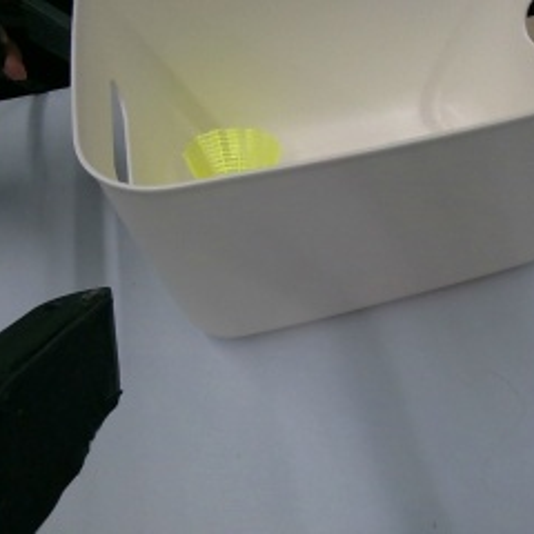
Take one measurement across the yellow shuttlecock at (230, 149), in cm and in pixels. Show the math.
Actual span ≈ 6.1 cm
Edge pixels: (183, 157), (278, 142)
Span in pixels = √((278 - 183)² + (157 - 142)²) = 96 px
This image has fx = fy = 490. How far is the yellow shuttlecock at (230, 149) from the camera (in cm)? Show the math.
Distance from the camera = focal length · actual span / span in pixels = 490 · 6.1 / 96 = 31.1 cm
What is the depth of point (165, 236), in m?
0.192
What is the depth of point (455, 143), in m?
0.180
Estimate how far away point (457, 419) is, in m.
0.263
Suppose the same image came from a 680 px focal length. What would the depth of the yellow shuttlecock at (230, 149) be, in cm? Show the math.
Distance from the camera = focal length · actual span / span in pixels = 680 · 6.1 / 96 = 43.2 cm
